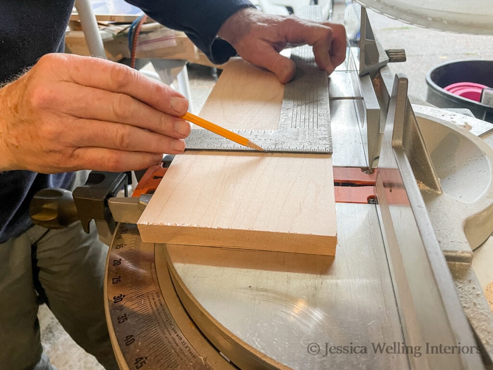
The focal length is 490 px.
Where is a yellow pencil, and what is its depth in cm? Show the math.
Pixel: (222, 131)
Edges: (181, 116), (266, 151)
Size in the image = sqrt((266 - 181)^2 + (151 - 116)^2) = 92 px
Physical size ≈ 7.2 cm
Distance from the camera = focal length * physical size / size in the image = 490 * 7.2 / 92 = 38.3 cm
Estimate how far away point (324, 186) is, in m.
0.346
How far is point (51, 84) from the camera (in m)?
0.333
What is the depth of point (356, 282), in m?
0.313
